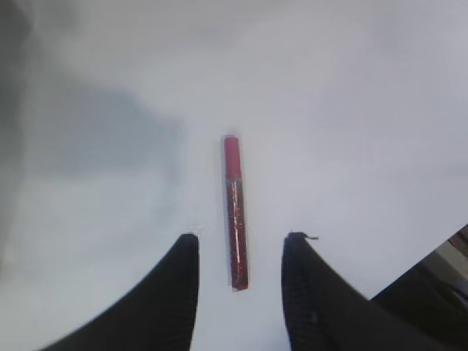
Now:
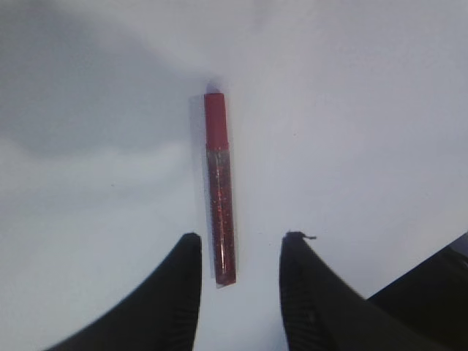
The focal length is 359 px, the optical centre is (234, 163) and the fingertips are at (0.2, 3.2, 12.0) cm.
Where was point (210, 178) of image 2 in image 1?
[228, 200]
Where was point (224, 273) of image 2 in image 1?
[238, 277]
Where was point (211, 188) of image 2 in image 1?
[229, 207]
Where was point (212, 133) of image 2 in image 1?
[229, 166]
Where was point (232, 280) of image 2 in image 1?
[245, 284]
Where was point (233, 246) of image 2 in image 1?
[246, 254]
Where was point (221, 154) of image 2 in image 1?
[236, 182]
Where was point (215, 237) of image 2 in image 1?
[231, 246]
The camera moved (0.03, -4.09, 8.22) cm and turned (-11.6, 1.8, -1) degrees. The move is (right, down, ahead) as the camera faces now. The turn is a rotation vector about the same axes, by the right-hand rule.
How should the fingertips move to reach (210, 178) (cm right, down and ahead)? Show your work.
In image 1: (228, 200)
Lens distortion: small
With the camera's turn undone = (228, 200) rotated by (11.6, -1.8, 1) degrees = (217, 127)
Parallax in y = 127 - 178 = -51 px
Pixels from centre = 127 - 163 = -36 px
Depth = (focal length * move down - pixels from centre * move ahead) / parallax = (359 * (-4.09) - (-36) * 8.22) / (-51) = (-1468.31 - (-295.92)) / (-51) = -1172.39 / (-51) = 23.0 cm
Right of the camera = (x - centre x) * depth / focal length = (210 - 234) * 23.0 / 359 = -1.5 cm
Down from the camera = (y - centre y) * depth / focal length = (178 - 163) * 23.0 / 359 = 1.0 cm
Offset = (right, down, depth) - fingertips = (-1.5, 1.0, 23.0) - (0.2, 3.2, 12.0) = (-1.7, -2.2, 11.0) cm
Would the fingertips close on that exact spot? no
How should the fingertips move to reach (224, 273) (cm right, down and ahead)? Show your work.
In image 1: (238, 277)
Lens distortion: small
With the camera's turn undone = (238, 277) rotated by (11.6, -1.8, 1) degrees = (225, 201)
Parallax in y = 201 - 273 = -72 px
Pixels from centre = 201 - 163 = 38 px
Depth = (focal length * move down - pixels from centre * move ahead) / parallax = (359 * (-4.09) - 38 * 8.22) / (-72) = (-1468.31 - 312.36) / (-72) = -1780.67 / (-72) = 24.7 cm
Right of the camera = (x - centre x) * depth / focal length = (224 - 234) * 24.7 / 359 = -0.7 cm
Down from the camera = (y - centre y) * depth / focal length = (273 - 163) * 24.7 / 359 = 7.6 cm
Offset = (right, down, depth) - fingertips = (-0.7, 7.6, 24.7) - (0.2, 3.2, 12.0) = (-0.9, 4.4, 12.7) cm
Would the fingertips close on that exact spot? no
